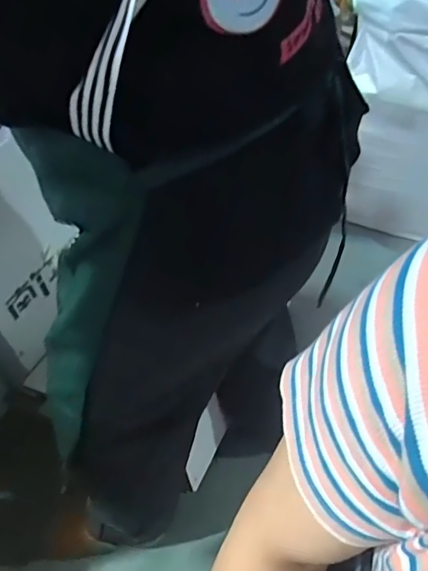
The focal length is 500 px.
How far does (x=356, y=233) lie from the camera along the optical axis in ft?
5.02

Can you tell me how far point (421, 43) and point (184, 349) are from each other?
0.93 m

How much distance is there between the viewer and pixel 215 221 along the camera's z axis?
47.0cm

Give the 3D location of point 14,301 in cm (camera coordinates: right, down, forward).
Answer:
(-34.9, 3.2, 91.8)

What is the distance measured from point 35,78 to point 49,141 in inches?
2.57

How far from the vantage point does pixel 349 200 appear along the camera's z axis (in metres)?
1.48

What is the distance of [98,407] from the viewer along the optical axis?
62.9 cm

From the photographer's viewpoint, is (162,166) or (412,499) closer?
(412,499)

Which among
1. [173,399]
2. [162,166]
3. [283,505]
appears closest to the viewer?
[283,505]

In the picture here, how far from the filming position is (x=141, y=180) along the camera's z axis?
1.263 ft

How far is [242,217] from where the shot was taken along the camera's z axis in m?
0.46

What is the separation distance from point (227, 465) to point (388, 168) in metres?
0.90

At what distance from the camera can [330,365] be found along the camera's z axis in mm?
226

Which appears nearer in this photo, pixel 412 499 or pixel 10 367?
pixel 412 499

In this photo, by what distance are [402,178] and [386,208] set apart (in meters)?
0.10

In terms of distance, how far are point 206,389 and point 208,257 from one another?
22.4 cm

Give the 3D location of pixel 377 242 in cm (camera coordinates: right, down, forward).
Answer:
(48.9, -12.7, 148.1)

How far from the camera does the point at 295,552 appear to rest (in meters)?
0.31

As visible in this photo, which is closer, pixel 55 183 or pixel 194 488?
pixel 55 183

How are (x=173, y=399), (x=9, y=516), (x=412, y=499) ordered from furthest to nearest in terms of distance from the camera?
(x=9, y=516), (x=173, y=399), (x=412, y=499)

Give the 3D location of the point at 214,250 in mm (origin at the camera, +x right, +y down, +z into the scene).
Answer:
(1, -33, 499)

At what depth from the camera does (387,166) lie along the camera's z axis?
1371 mm

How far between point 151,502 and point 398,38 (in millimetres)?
1082
